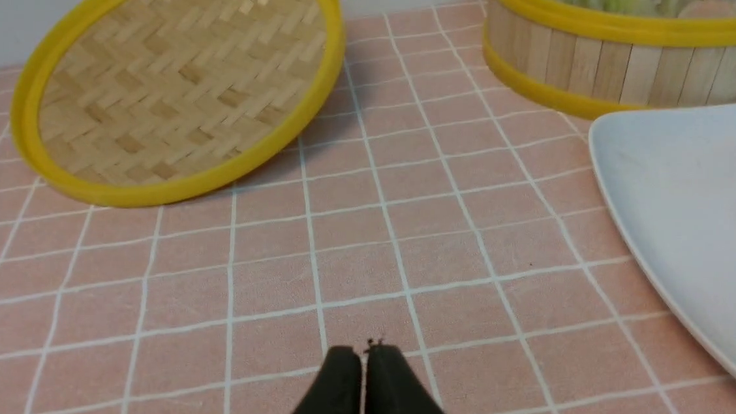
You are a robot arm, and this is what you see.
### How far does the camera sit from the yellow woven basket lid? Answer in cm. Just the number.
45.6

